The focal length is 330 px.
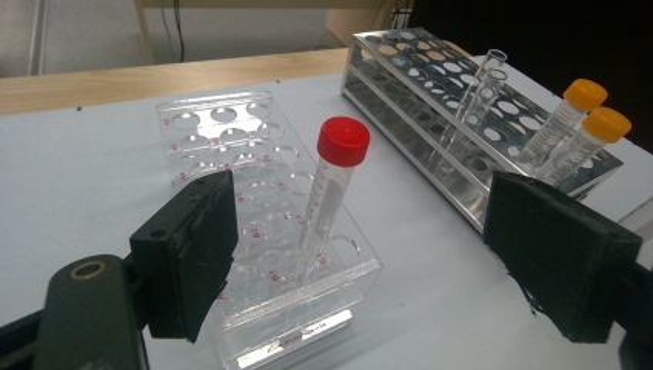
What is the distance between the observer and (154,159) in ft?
0.910

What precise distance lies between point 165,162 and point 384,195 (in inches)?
7.40

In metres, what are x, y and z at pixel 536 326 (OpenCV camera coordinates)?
(0.148, 0.099, 0.232)

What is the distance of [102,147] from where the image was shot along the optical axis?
10.91 inches

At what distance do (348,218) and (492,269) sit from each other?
152 millimetres

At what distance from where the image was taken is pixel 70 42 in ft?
5.516

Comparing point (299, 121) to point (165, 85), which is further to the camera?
point (165, 85)

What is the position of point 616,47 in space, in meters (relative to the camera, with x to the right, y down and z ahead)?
(0.768, -0.361, 0.872)

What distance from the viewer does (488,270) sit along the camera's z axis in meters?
0.258

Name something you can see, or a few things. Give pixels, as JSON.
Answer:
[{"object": "clear plastic rack", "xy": [231, 145]}, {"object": "empty glass tube", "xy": [482, 93]}]

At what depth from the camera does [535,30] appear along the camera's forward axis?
1.039 meters

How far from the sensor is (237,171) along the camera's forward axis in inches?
7.53

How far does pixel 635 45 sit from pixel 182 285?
3.881 ft

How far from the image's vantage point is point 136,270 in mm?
66

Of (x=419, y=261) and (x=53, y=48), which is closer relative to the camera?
(x=419, y=261)

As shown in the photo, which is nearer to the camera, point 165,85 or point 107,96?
point 107,96

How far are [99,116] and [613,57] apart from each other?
116.7 cm

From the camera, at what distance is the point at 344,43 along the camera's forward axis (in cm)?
213.9
